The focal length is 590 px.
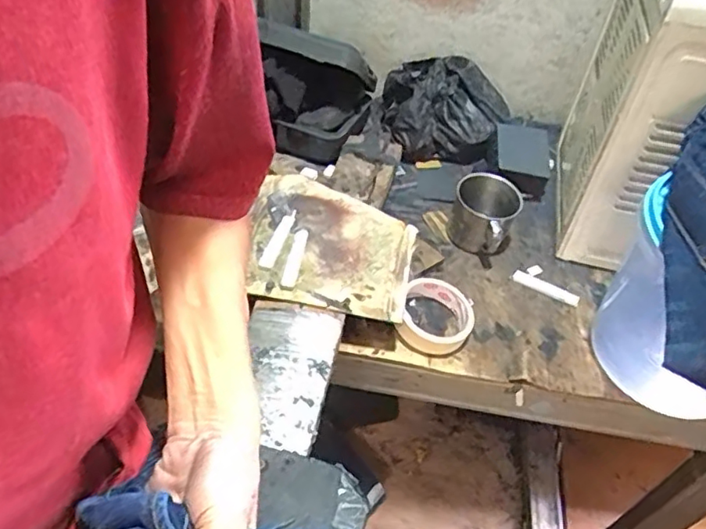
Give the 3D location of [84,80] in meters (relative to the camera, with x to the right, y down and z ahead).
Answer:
(-0.117, -0.080, 0.259)

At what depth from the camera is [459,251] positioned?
76.9cm

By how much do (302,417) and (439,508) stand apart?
96.1 cm

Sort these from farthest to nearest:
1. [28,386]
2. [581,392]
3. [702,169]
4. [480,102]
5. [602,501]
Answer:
[602,501] → [480,102] → [581,392] → [702,169] → [28,386]

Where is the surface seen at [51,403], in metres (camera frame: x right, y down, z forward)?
(-0.164, 0.075, 0.321)

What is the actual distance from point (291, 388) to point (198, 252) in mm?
189

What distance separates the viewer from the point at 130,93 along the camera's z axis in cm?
30.1

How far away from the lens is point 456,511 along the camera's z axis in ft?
4.480

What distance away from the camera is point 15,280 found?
0.876ft

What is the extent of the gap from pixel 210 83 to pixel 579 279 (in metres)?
0.572

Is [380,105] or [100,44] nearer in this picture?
[100,44]

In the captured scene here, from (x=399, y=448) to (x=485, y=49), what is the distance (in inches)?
36.80

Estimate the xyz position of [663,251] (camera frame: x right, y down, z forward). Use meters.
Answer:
(0.269, -0.012, 0.512)

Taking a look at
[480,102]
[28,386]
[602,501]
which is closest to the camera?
[28,386]

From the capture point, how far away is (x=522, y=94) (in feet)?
3.409

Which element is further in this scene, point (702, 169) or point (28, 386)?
point (702, 169)

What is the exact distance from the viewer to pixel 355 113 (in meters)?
0.846

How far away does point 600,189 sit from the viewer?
70.7 cm

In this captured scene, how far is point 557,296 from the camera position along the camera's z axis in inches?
28.69

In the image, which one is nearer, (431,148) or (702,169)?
(702,169)

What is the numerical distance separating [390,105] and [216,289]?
577mm

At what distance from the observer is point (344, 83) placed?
0.829 meters

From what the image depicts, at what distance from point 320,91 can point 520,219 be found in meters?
0.330
